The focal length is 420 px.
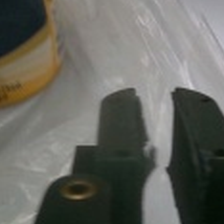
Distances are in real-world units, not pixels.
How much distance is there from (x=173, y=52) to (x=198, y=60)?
1.3 cm

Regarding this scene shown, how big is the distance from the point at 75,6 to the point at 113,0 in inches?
0.82

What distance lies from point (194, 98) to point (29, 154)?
8.7cm

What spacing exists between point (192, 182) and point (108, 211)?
0.023 meters

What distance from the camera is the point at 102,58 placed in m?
0.196

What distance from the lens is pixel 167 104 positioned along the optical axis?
0.609 ft

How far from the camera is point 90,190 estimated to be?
0.069 metres

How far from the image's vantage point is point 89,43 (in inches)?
7.86

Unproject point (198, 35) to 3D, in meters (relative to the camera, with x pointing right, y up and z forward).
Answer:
(0.045, 0.040, 0.213)

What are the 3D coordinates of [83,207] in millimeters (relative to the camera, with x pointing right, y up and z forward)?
(-4, -15, 65)

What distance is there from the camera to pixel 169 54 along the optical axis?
20.2cm

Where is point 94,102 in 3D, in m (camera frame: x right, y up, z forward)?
(-0.007, 0.004, 0.183)

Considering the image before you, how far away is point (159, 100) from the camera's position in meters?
0.187

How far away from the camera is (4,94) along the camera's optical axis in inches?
6.73

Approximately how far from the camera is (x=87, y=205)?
0.065m

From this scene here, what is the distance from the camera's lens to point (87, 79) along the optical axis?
189 mm

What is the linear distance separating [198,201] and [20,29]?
10.3 centimetres
